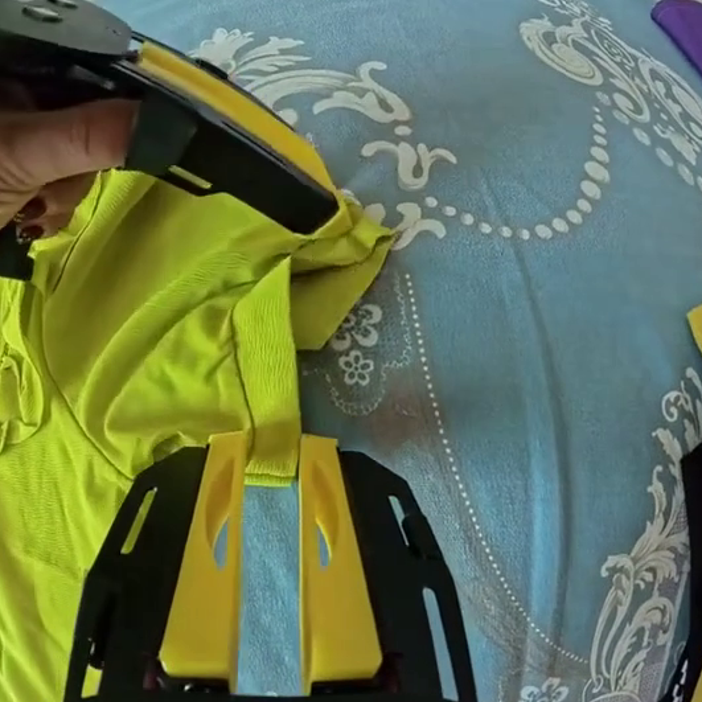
> Along the viewing direction, how far away is pixel (585, 417), in mm? Roughly is fine. Spell it out.
One hundred eighty-three millimetres.
> If you stretched a string from pixel (510, 369) straight to pixel (287, 637), how long would it be, in mm? Roughly is fine. Spell it out.
One hundred eighty-nine millimetres.
> quick check: pixel (157, 615) or pixel (218, 316) closer to cam?
Pixel (157, 615).
> Guess how far pixel (510, 369) is from the lens. Use mm. Roughly is fine. Spell it out.
One hundred ninety millimetres.
> From the camera, how far is pixel (566, 468), in mm? Roughly is fine. Spell it out.
One hundred seventy-seven millimetres.
> Give me the depth of pixel (287, 637). Use mm. Roughly is fine. Spell it out.
One hundred fifty-eight millimetres.
> Need depth of pixel (479, 320) from the camera. Use mm. Roughly is fine. Spell it out.
One hundred ninety-seven millimetres.
